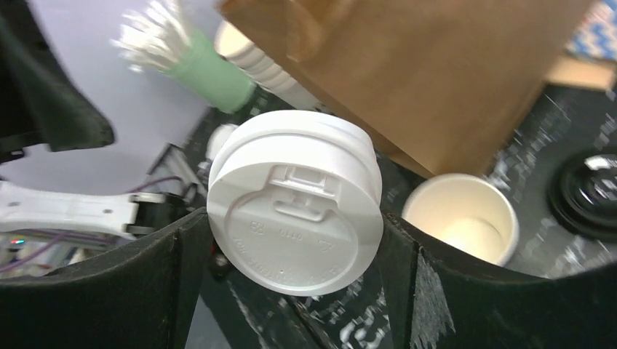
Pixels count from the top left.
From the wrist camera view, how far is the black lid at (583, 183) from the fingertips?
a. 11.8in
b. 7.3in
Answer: a
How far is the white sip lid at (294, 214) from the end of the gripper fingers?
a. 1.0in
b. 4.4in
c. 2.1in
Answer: a
